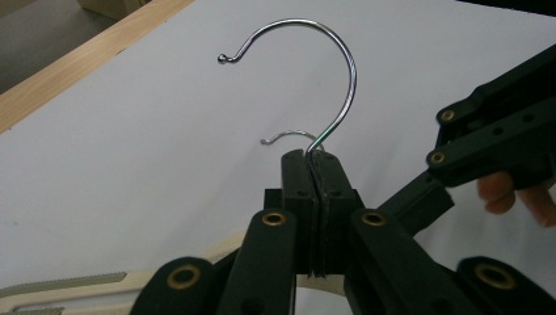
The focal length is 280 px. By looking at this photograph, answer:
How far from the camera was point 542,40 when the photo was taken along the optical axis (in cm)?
28.8

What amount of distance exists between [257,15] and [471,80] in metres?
0.245

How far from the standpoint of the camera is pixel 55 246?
19.2 centimetres

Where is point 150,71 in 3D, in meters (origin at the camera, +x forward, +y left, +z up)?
(0.295, 0.132, 0.089)

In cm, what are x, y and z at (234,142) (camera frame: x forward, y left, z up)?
(23.6, 3.6, 1.2)

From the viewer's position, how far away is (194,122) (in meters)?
0.251

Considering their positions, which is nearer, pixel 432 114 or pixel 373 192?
pixel 373 192

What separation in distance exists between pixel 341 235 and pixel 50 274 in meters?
0.200

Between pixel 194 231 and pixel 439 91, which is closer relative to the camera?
pixel 194 231

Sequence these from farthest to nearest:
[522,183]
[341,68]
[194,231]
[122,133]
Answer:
[341,68] > [122,133] > [194,231] > [522,183]

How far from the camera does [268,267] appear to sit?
0.057 m

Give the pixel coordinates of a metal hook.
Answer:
(352,72)

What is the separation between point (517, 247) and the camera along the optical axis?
0.175 metres

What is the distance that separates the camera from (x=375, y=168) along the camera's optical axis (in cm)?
21.4

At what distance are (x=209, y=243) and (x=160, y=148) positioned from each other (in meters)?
0.095

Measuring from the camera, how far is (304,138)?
0.235 metres

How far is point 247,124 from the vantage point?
0.247 metres

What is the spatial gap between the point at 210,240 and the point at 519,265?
0.191m
